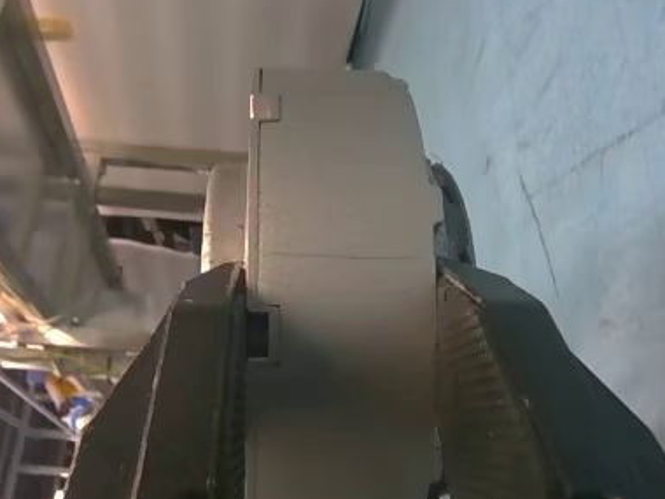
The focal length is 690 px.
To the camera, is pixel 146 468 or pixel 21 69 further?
pixel 21 69

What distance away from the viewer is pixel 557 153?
272 millimetres

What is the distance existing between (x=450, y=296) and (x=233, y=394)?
32mm

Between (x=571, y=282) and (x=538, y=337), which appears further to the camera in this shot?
(x=571, y=282)

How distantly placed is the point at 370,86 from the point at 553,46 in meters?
0.198

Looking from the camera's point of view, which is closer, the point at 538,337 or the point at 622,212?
the point at 538,337

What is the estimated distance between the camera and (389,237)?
95 millimetres

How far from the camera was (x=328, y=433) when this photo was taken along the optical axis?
0.093m

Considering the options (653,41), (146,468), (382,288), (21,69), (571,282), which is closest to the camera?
(146,468)

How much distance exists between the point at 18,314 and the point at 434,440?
0.944 m

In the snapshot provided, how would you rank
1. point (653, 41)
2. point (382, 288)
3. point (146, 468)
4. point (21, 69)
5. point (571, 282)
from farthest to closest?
point (21, 69) > point (571, 282) > point (653, 41) > point (382, 288) > point (146, 468)

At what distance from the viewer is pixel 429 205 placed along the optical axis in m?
0.098

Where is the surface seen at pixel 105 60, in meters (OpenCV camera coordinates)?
(-0.299, -0.250, 0.875)

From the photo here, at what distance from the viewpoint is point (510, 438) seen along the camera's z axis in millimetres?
71

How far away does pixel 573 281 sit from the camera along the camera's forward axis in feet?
0.834

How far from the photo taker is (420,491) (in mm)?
99

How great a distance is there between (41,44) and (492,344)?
84.4 cm

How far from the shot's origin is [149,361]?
73 mm

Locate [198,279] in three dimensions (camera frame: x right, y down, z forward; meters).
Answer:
(-0.017, 0.004, 0.088)

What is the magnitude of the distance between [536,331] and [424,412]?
0.023 m

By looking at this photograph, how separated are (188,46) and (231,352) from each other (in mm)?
855

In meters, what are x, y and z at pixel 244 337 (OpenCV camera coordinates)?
(-0.011, 0.010, 0.083)

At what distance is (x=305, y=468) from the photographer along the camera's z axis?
0.312ft
